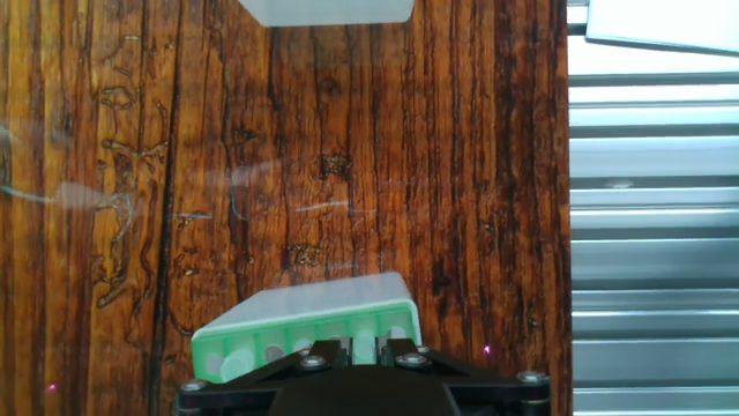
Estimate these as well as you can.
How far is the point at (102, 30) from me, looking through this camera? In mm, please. 416 mm
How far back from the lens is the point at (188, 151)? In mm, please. 417 mm
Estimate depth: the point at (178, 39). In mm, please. 415 mm
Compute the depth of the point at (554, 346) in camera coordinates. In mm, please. 414 mm
